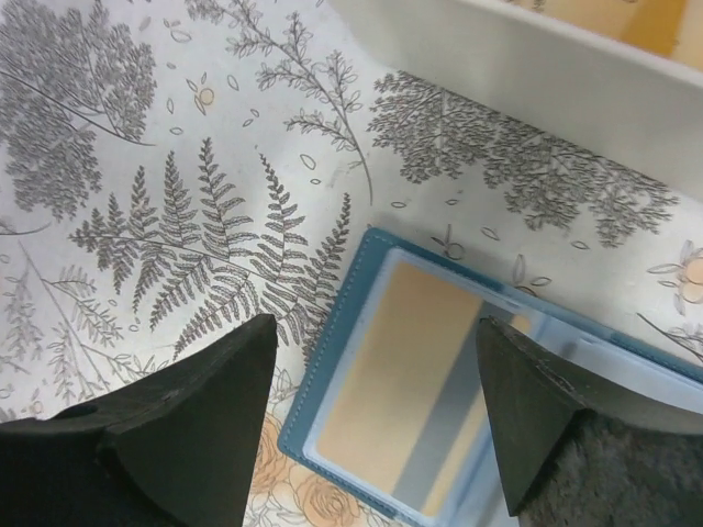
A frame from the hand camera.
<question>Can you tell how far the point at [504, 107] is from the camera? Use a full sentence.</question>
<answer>The point at [504, 107] appears at a camera distance of 165 mm.</answer>
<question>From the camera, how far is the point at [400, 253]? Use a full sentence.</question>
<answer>The image puts the point at [400, 253] at a depth of 187 mm.</answer>
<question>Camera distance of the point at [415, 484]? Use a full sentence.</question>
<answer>The range from the camera to the point at [415, 484] is 183 mm.</answer>
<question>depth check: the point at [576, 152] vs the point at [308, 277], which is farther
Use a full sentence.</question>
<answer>Given the point at [576, 152] and the point at [308, 277], the farther one from the lens is the point at [308, 277].</answer>
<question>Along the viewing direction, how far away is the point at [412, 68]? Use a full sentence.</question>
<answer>The range from the camera to the point at [412, 68] is 177 mm.</answer>
